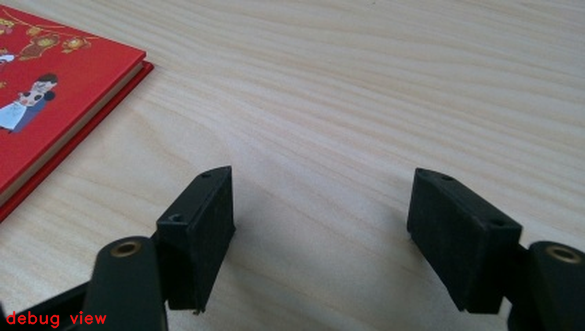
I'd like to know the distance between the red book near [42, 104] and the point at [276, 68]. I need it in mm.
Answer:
101 mm
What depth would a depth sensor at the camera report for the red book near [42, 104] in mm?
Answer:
122 mm
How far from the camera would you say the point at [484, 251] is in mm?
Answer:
61 mm
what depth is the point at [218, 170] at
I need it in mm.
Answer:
88 mm
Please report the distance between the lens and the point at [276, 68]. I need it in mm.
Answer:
149 mm
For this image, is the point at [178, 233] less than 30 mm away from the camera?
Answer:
no
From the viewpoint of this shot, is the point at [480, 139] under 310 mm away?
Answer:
yes
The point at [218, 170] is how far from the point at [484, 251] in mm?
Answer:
69 mm
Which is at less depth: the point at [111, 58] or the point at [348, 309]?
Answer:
the point at [348, 309]
